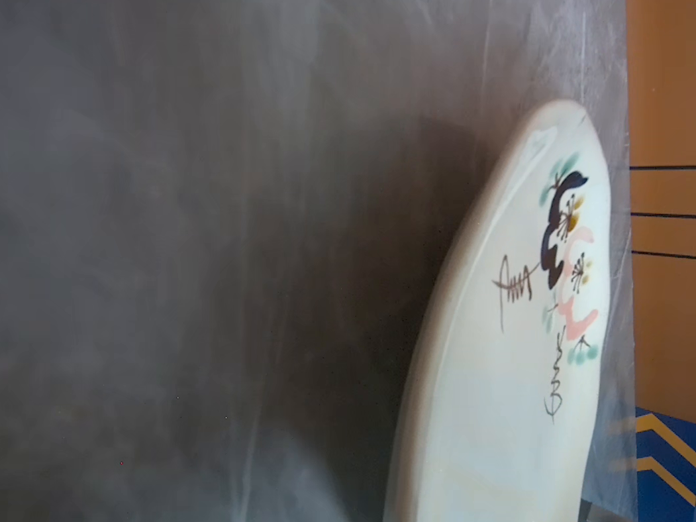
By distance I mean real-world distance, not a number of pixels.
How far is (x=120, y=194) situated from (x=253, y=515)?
0.070 metres

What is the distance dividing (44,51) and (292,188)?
0.044 metres

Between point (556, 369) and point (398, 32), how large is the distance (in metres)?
0.143

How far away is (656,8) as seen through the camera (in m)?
0.259

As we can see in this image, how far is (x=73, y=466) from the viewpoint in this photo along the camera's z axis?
7.6 cm

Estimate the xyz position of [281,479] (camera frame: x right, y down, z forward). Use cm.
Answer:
(-1.6, 4.9, 10.5)

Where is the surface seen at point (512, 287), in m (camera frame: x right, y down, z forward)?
(0.054, 0.008, 0.141)

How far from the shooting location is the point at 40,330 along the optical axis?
7.2 centimetres

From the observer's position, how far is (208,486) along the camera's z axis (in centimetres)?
9.2

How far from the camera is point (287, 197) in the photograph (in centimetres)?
9.9

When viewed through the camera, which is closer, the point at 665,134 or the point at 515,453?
the point at 515,453

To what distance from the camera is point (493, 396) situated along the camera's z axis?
0.143 meters

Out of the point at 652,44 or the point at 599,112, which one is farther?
the point at 652,44

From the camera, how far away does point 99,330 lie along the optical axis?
3.03 inches

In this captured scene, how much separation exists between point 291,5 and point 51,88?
0.047 metres

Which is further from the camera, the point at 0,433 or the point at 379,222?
the point at 379,222

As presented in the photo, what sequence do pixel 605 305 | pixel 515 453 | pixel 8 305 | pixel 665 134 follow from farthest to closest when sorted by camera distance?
pixel 665 134 → pixel 605 305 → pixel 515 453 → pixel 8 305

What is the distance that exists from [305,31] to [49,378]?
0.249 feet

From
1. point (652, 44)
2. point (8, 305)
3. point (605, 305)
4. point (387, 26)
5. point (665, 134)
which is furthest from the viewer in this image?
point (665, 134)

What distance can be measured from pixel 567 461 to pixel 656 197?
0.222m

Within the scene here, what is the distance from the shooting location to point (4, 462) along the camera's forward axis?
2.74 inches

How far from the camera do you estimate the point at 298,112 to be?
9.9cm

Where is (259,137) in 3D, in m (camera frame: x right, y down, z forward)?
(-0.017, -0.022, 0.093)
